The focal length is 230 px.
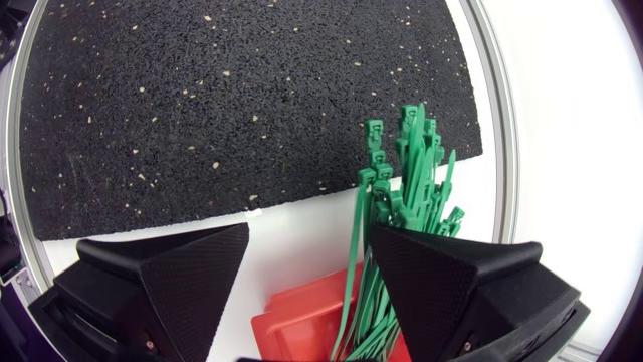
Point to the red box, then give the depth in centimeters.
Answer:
(302, 317), 12.9 centimeters

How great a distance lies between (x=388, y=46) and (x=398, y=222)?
0.186 meters

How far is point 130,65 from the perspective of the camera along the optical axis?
0.426 ft

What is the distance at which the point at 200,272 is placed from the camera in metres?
0.065

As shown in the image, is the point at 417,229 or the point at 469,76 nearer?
the point at 417,229

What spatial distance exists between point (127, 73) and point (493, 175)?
0.503 metres

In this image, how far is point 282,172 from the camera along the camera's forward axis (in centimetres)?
17.7

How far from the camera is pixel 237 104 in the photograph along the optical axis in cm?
16.3

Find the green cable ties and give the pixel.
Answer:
[415, 173]

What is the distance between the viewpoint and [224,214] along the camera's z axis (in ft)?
0.542

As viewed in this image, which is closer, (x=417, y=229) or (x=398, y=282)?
(x=398, y=282)

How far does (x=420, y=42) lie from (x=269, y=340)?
1.048ft

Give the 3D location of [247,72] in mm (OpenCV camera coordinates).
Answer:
(-50, -76, 163)

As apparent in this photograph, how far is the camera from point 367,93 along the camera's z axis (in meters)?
0.197

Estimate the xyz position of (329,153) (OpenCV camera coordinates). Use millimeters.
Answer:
(14, -13, 188)

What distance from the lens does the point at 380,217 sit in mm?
112

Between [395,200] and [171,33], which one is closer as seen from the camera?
[395,200]

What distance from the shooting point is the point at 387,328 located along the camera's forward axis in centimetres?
15.5

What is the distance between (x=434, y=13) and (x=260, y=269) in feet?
1.227
